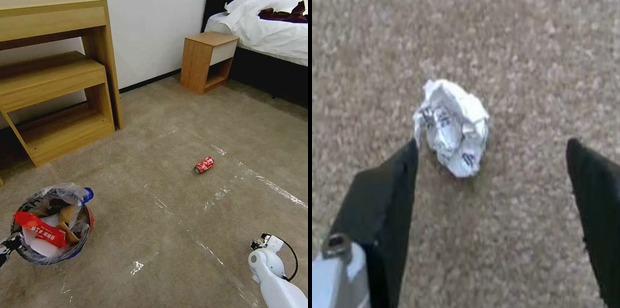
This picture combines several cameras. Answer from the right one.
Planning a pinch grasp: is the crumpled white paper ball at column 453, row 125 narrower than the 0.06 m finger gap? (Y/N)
Y
